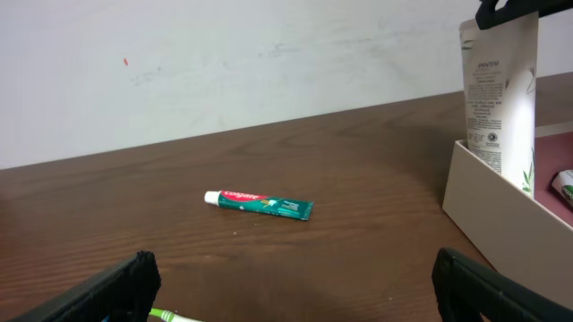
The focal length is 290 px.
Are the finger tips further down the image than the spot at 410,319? no
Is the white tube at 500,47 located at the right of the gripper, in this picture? yes
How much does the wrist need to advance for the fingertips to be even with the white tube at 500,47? about 0.168 m
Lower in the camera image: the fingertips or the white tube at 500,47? the fingertips
